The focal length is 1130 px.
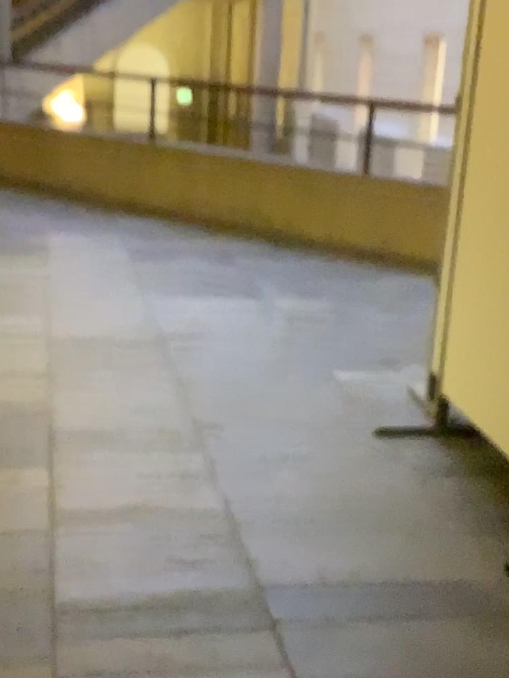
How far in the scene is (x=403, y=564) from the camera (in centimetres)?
267

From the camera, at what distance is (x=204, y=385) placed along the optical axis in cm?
395

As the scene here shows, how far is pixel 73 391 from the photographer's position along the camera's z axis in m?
3.79

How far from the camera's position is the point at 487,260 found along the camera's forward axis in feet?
10.6

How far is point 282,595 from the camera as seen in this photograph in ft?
8.17

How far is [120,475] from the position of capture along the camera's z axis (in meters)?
3.11

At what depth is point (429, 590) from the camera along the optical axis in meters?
2.55

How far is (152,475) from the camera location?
312 centimetres

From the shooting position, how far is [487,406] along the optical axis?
3.26 metres
